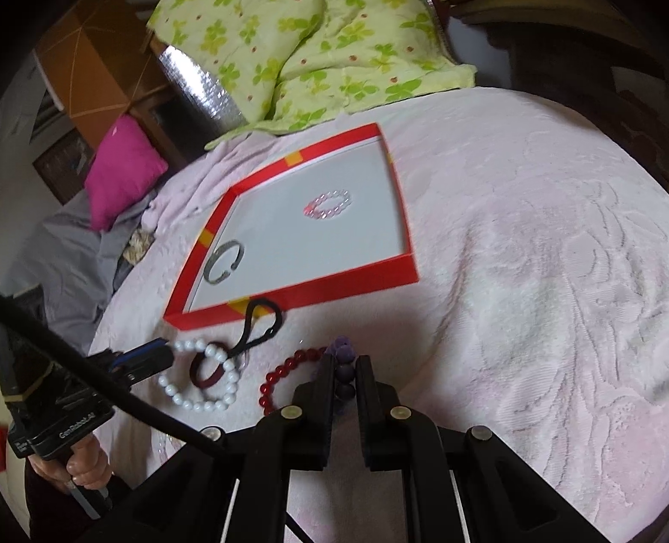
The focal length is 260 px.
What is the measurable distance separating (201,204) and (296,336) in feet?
1.753

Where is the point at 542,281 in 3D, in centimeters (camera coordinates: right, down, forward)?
(14.1, 0.4, 13.7)

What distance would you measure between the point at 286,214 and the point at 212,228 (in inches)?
5.35

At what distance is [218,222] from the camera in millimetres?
370

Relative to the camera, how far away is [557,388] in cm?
9.4

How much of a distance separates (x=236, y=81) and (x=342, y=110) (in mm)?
484

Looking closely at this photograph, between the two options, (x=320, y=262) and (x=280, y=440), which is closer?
(x=280, y=440)

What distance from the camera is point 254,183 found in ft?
1.336

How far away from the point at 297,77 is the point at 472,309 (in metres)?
0.857

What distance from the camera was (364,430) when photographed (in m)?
0.070

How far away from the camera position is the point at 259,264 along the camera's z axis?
26.5 cm

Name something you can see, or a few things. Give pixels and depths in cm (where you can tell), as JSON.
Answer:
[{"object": "silver bangle", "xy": [224, 262]}, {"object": "black clip", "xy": [258, 325], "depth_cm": 21.5}, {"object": "red bead bracelet", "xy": [284, 372]}, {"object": "pink bead bracelet", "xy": [328, 203]}, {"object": "magenta pillow", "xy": [123, 171]}, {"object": "red-rimmed tray", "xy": [337, 287], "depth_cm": 18.3}]

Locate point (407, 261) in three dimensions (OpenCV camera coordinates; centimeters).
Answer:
(4.6, -0.7, 16.1)

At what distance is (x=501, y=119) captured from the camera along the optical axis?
291mm

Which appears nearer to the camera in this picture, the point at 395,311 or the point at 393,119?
the point at 395,311

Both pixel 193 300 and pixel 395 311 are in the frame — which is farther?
pixel 193 300

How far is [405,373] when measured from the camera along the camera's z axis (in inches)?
5.56

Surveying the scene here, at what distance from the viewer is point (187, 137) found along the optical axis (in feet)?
2.889
